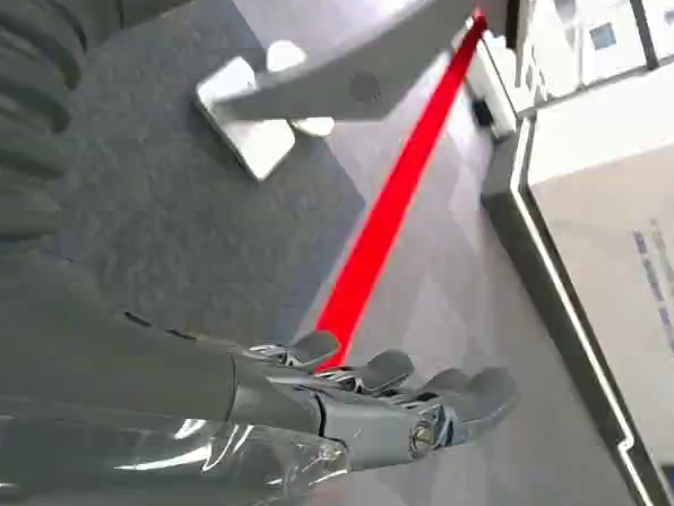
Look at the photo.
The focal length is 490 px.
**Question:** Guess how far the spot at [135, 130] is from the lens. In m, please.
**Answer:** 1.4

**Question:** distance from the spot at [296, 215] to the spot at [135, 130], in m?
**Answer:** 0.7

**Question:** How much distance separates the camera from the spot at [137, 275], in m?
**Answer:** 1.3

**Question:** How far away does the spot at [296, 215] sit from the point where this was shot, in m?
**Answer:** 1.9

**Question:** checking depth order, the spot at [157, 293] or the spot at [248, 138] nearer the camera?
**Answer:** spot at [157, 293]

